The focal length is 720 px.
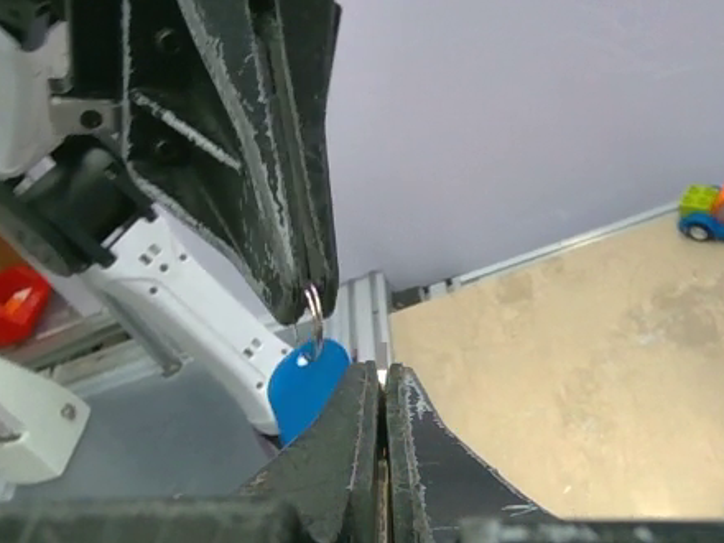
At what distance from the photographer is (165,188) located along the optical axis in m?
0.193

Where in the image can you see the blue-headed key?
(305, 390)

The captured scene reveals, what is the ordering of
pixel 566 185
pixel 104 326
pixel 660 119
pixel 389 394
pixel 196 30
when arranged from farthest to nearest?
pixel 104 326 → pixel 566 185 → pixel 660 119 → pixel 196 30 → pixel 389 394

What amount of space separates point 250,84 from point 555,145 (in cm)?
68.7

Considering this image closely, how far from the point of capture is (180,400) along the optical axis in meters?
0.877

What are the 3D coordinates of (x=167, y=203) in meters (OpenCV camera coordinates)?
(-0.052, -0.018, 0.192)

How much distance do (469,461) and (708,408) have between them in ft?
1.920

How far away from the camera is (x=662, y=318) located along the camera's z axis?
2.245ft

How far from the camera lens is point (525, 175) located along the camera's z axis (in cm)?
81.9

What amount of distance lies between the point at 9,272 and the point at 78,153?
0.906 meters

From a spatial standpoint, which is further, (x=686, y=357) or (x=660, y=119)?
(x=660, y=119)

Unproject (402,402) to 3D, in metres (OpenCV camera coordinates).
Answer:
(0.007, 0.022, 0.117)

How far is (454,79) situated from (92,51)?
1.939 ft

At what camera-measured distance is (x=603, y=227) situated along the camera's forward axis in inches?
33.32

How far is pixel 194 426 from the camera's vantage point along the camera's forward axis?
0.834 meters

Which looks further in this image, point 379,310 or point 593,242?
point 379,310

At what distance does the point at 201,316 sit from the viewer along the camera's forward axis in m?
0.543

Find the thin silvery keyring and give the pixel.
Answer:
[313, 308]

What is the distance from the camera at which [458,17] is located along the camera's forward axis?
0.705 meters
